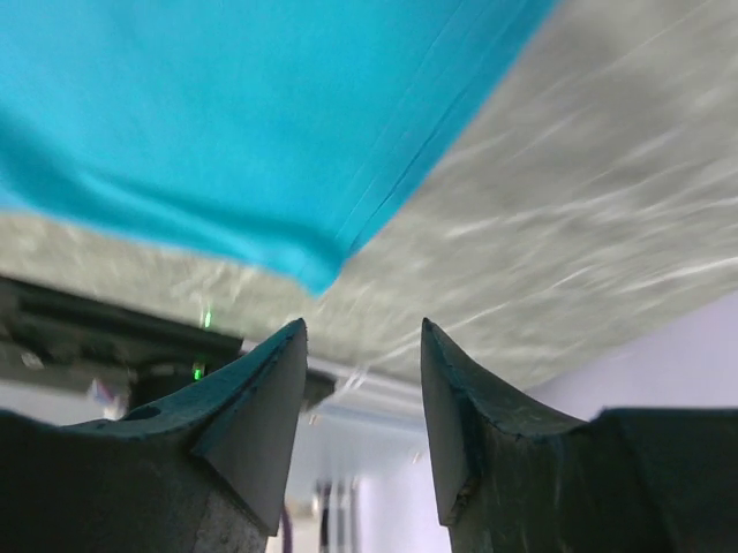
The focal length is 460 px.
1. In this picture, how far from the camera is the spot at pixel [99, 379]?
30.8 cm
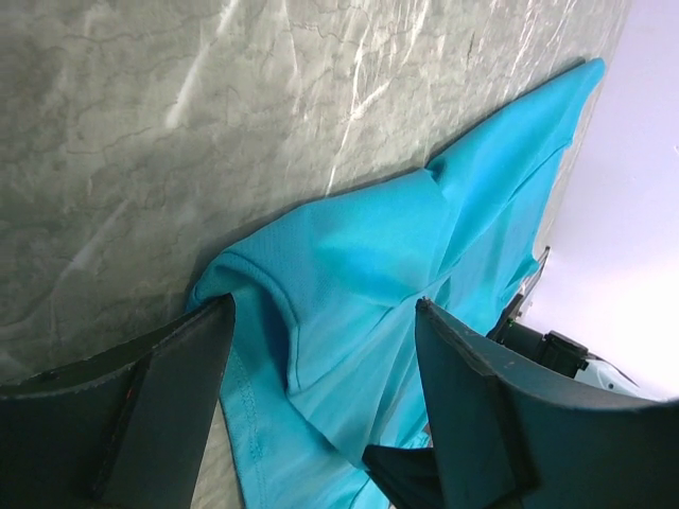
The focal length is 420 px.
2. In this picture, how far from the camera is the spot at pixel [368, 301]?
21.6 cm
